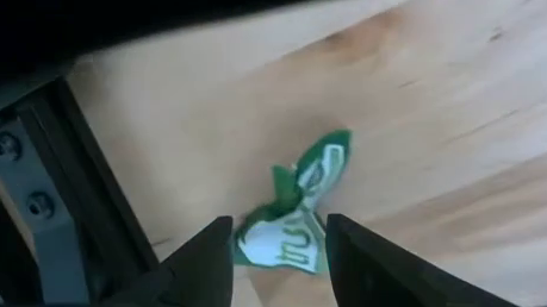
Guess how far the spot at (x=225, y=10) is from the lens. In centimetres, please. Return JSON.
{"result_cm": 11.1}
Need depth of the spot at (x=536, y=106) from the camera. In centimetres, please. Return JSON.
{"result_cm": 10.7}
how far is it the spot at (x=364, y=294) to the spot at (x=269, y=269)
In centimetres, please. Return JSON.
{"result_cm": 5.6}
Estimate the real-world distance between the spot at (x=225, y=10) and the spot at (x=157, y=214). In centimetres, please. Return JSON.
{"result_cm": 7.2}
